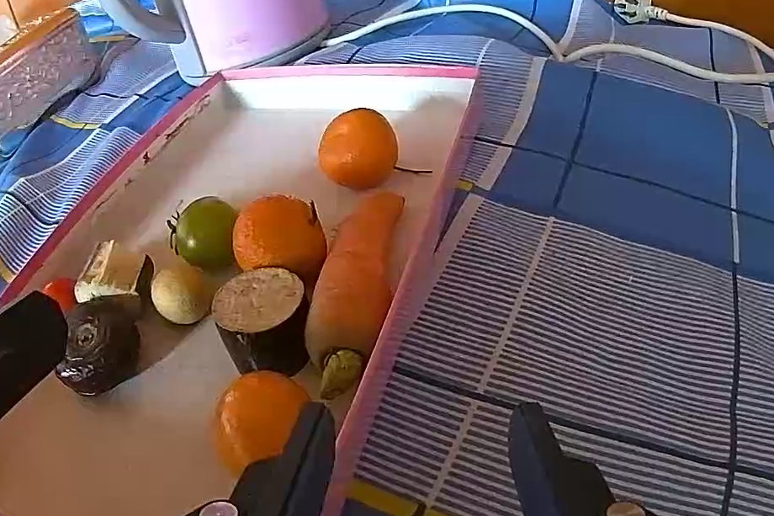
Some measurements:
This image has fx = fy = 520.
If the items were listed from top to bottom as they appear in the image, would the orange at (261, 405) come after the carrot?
yes
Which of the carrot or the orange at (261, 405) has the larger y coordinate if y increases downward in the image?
the orange
